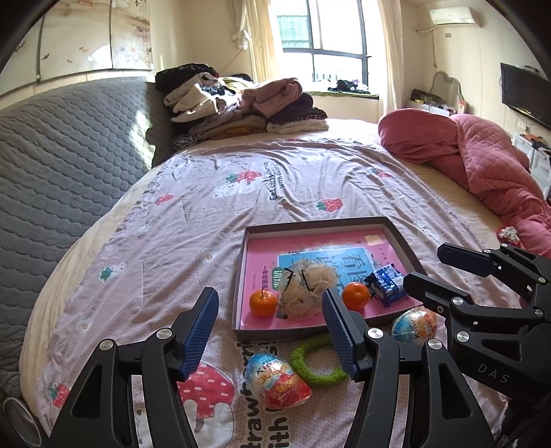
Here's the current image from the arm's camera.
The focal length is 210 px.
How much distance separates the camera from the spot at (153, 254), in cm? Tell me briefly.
Around 41 cm.
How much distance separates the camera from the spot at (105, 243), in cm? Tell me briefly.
Around 44 cm.
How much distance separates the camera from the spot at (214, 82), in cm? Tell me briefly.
Around 112 cm.
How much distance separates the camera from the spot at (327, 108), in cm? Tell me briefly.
Around 241 cm.
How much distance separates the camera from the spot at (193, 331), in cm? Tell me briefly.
Around 8 cm.
